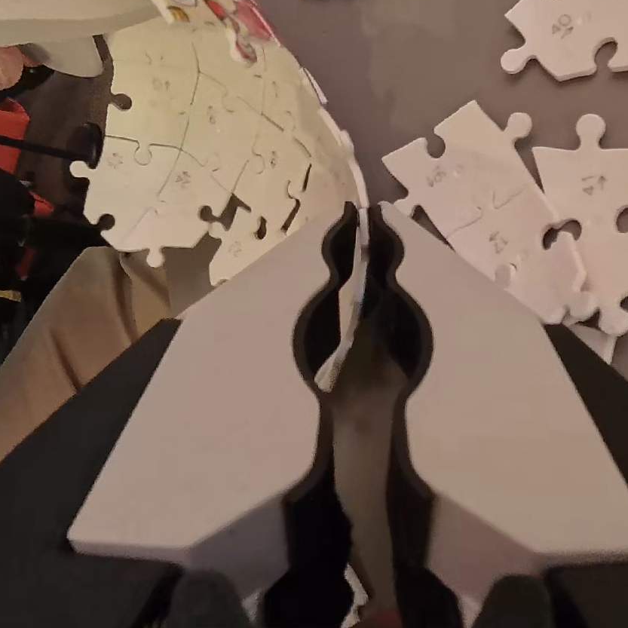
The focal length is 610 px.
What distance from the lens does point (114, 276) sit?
1.194ft

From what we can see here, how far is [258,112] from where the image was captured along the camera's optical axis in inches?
6.88

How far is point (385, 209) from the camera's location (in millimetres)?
124

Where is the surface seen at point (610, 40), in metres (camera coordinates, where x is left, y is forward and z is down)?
(-0.063, 0.119, -0.058)

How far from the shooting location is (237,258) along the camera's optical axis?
0.196 m

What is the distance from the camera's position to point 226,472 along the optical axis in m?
0.074

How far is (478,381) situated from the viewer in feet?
0.276

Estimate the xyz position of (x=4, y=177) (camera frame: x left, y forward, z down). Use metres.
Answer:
(0.687, 1.400, -0.316)

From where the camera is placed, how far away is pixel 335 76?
0.183m

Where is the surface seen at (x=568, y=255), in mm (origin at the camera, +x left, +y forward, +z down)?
(-52, 119, -12)

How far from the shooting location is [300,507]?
0.236ft

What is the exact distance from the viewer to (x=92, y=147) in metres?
2.011
